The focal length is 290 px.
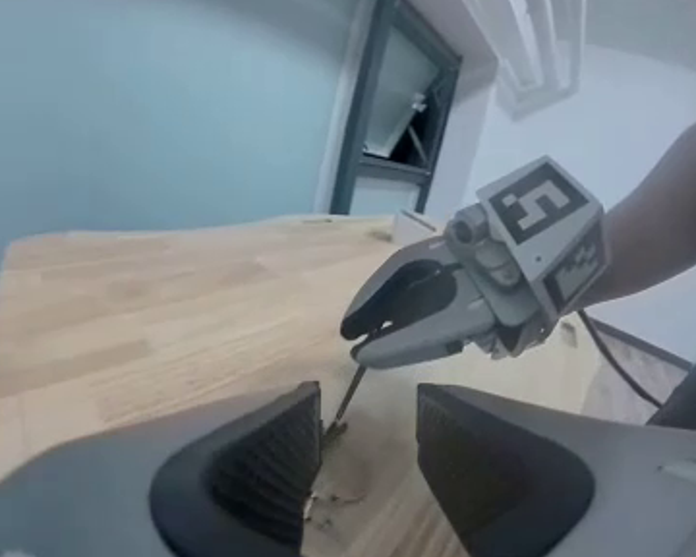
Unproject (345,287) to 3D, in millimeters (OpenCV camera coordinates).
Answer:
(-5, 15, 494)

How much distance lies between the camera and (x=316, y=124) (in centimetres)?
123.8

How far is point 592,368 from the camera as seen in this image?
1.253 feet

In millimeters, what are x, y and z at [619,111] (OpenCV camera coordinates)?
(2597, -1545, 1840)

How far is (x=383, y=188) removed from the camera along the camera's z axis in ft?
6.12

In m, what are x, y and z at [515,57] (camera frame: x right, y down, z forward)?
(1.346, -1.775, 1.739)

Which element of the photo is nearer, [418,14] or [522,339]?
[522,339]

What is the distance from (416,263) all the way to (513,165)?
3.08m

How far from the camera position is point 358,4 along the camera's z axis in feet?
3.46

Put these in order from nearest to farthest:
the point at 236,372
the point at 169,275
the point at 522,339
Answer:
1. the point at 522,339
2. the point at 236,372
3. the point at 169,275

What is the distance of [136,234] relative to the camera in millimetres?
493

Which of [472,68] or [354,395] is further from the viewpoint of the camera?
[472,68]

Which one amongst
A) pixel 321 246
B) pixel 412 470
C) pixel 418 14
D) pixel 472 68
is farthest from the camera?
pixel 472 68

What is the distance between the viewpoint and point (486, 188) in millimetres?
196

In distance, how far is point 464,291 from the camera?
0.20 metres

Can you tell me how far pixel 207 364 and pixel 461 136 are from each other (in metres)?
2.28

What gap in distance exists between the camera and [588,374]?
1.205 ft

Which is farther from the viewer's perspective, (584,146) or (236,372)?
(584,146)

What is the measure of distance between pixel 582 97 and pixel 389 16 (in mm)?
2344

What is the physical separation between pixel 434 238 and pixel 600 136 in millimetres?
3215

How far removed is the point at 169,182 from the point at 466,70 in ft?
7.25

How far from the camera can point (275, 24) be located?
0.85m

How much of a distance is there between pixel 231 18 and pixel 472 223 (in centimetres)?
111.1
